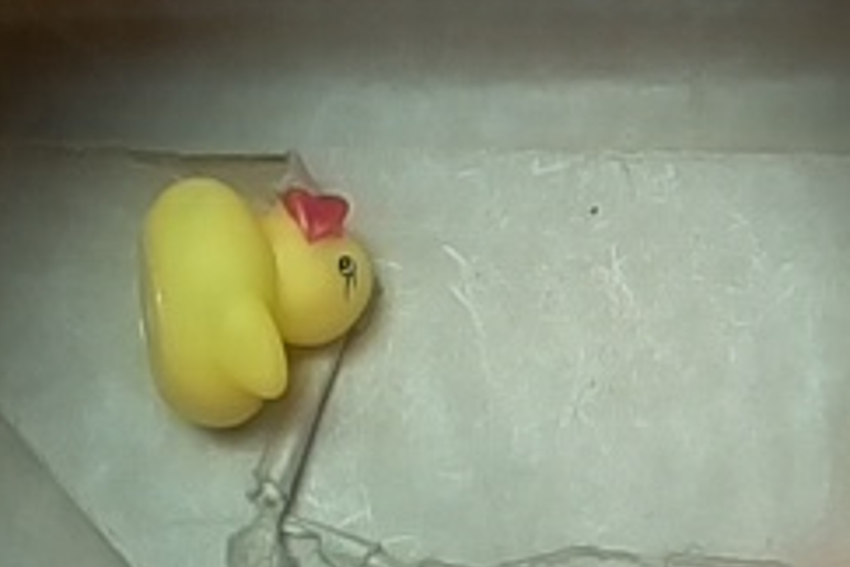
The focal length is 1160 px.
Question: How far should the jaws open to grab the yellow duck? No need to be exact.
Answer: 0.03m

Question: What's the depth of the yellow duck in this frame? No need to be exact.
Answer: 0.15m

